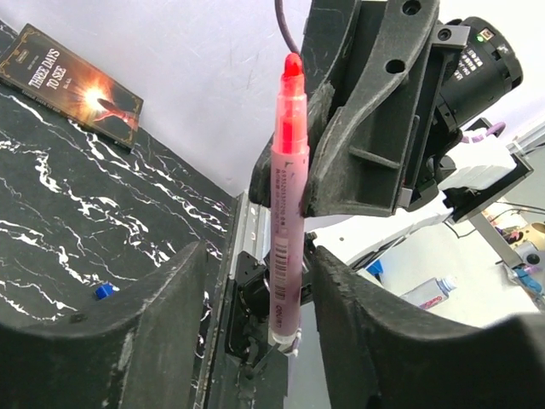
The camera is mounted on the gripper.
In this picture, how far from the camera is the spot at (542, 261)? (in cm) 79.2 cm
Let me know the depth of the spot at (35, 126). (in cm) 47.4 cm
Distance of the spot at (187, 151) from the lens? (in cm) 71.4 cm
